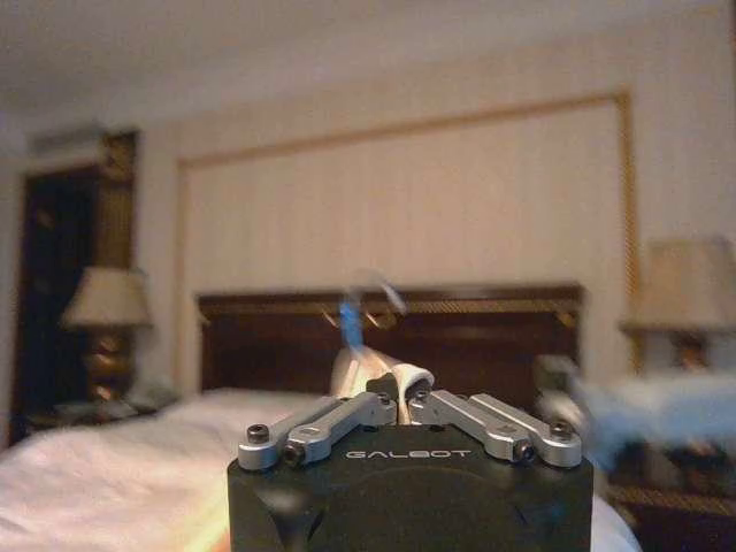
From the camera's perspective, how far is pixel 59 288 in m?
3.294

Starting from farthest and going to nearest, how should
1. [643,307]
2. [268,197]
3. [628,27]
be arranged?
[268,197] → [628,27] → [643,307]

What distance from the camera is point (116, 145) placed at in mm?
2909

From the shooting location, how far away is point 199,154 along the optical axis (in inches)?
105.31

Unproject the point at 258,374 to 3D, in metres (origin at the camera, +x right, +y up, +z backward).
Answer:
(-0.582, -0.478, -2.352)

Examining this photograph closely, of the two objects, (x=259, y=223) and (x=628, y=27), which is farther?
(x=259, y=223)

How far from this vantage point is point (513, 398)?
188.1 centimetres

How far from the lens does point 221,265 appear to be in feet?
8.369

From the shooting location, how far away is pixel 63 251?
3.309 metres

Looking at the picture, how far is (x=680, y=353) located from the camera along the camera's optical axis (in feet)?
5.011

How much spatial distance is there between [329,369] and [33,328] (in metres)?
2.418

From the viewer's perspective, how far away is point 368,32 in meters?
2.287

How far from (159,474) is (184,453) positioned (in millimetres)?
103

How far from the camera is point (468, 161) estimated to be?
2.082m

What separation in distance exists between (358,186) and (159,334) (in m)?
1.490

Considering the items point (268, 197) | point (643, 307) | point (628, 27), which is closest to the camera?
point (643, 307)

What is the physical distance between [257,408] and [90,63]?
2222 mm

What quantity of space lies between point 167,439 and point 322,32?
6.694ft

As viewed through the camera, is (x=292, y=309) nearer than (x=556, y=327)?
No

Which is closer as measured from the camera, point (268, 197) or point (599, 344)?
point (599, 344)

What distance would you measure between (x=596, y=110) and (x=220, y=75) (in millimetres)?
2039

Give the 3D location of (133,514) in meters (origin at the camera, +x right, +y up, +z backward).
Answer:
(-0.544, -0.535, -1.035)

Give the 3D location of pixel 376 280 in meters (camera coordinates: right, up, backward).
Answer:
(0.031, 0.011, -2.200)
